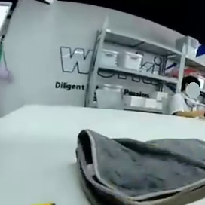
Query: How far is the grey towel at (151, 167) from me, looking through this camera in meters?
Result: 0.2 m.
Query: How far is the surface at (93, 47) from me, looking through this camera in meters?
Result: 2.8 m.
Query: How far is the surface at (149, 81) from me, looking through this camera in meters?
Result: 3.1 m.
